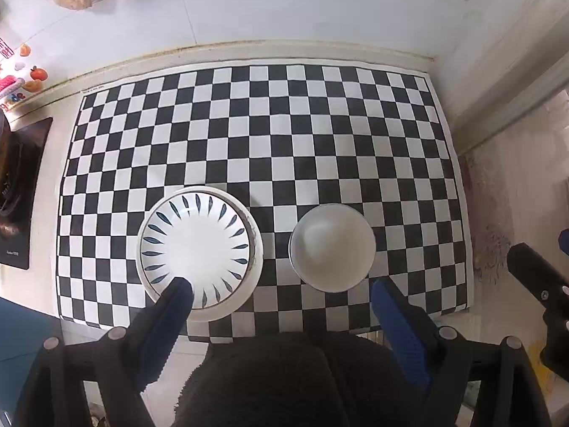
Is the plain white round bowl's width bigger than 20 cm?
No
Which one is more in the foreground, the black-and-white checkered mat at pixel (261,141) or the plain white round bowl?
The plain white round bowl
